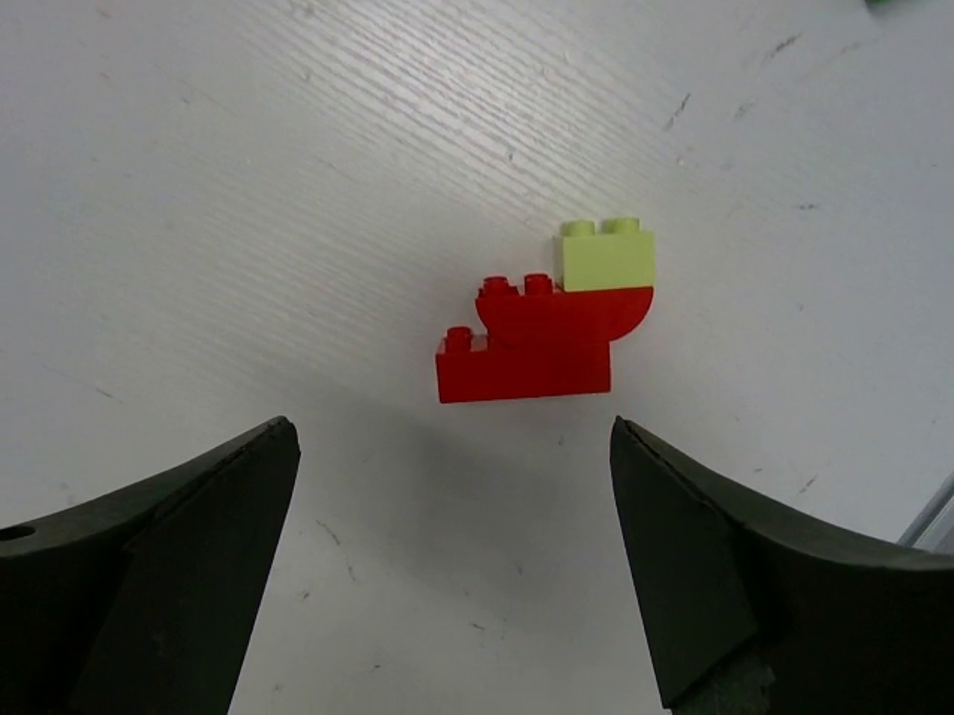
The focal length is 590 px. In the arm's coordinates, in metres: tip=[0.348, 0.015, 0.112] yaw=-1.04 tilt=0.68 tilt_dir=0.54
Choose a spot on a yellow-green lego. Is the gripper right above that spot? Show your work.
Yellow-green lego: at (614, 256)
Spot straight below the gripper: (461, 373)
Error right in the picture ≈ 0.053 m
Error up in the picture ≈ 0.043 m
Picture right, in the arm's axes = (cos(yaw), sin(yaw)) = (cos(-1.04), sin(-1.04)) = (0.506, -0.862)
Picture up, in the arm's axes = (-sin(yaw), cos(yaw)) = (0.862, 0.506)
Move = error right × picture right + error up × picture up = 0.053 × (0.506, -0.862) + 0.043 × (0.862, 0.506) = (0.064, -0.024) m
Target = tip + move = (0.348, 0.015) + (0.064, -0.024) = (0.412, -0.009) m
Length of the move = √(0.064² + (-0.024)²) = 0.068 m
Lined up (within 0.02 m)? 0.068 ≥ 0.02, so no
